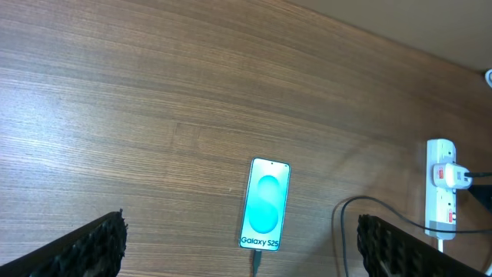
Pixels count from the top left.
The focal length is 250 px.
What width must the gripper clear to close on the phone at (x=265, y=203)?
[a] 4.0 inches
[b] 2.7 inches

b

